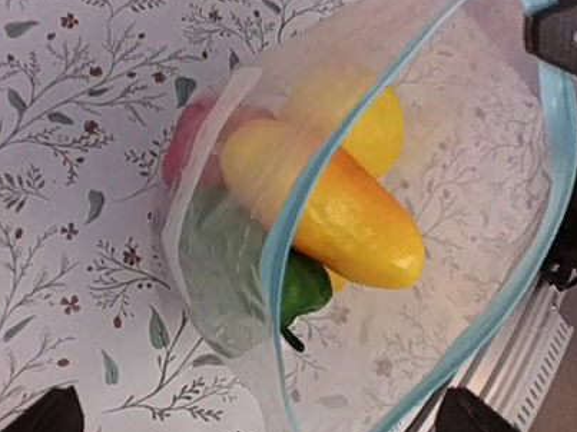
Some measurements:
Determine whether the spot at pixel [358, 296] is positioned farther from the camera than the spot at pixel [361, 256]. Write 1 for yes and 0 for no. 1
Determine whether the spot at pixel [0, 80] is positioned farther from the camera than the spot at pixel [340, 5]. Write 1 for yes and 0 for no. 0
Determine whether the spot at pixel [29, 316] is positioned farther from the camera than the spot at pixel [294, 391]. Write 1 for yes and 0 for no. 0
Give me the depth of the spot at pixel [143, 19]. About 16.2 inches.
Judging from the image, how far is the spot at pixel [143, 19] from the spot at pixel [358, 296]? Estimated: 12.5 inches.
